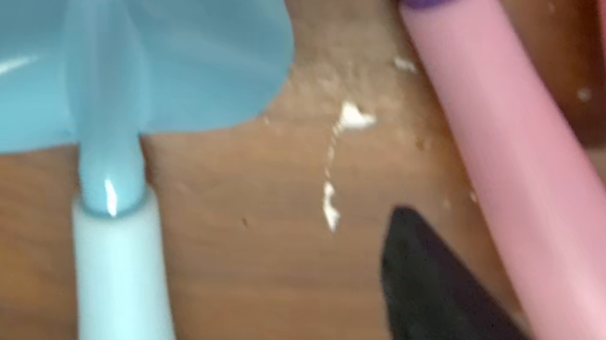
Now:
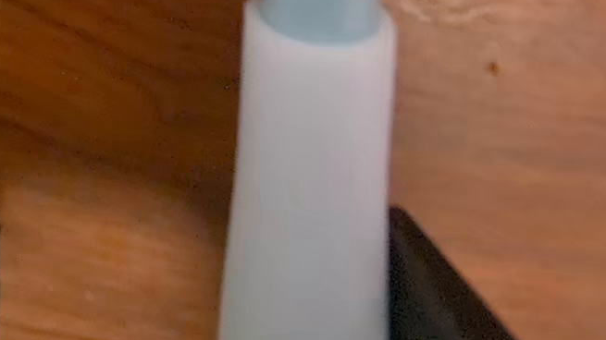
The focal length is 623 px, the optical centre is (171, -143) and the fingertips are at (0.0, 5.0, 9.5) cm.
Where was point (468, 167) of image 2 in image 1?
[244, 293]
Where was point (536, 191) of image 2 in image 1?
[294, 307]
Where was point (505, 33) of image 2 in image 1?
[245, 200]
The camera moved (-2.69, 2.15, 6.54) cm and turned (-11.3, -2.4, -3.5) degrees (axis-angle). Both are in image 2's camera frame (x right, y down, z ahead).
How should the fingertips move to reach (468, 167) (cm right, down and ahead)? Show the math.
In image 1: (244, 293)
Lens distortion: small
With the camera's turn undone = (244, 293) rotated by (11.3, 2.4, 3.5) degrees = (241, 136)
Disparity in x = 241 - 468 = -227 px
Pixels from centre = 241 - 171 = 70 px
Depth = (focal length * move right - pixels from centre * move ahead) / disparity = (623 * (-2.69) - 70 * 6.54) / (-227) = (-1675.87 - 457.8) / (-227) = -2133.67 / (-227) = 9.4 cm
Right of the camera: about 4.5 cm
Down from the camera: about 4.4 cm
Offset = (right, down, depth) - fingertips = (4.5, 4.4, 9.4) - (0.0, 5.0, 9.5) = (4.5, -0.6, -0.1) cm
Would closing now pinch that exact spot? maybe
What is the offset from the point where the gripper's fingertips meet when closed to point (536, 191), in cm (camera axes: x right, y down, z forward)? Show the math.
In image 1: (294, 307)
Lens distortion: small
With the camera's turn undone = (294, 307) rotated by (11.3, 2.4, 3.5) degrees = (285, 150)
Disparity in x = 285 - 536 = -251 px
Pixels from centre = 285 - 171 = 114 px
Depth = (focal length * move right - pixels from centre * move ahead) / disparity = (623 * (-2.69) - 114 * 6.54) / (-251) = (-1675.87 - 745.56) / (-251) = -2421.43 / (-251) = 9.6 cm
Right of the camera: about 5.7 cm
Down from the camera: about 4.8 cm
Offset = (right, down, depth) - fingertips = (5.7, 4.8, 9.6) - (0.0, 5.0, 9.5) = (5.7, -0.2, 0.1) cm
Would closing now pinch that exact spot? no
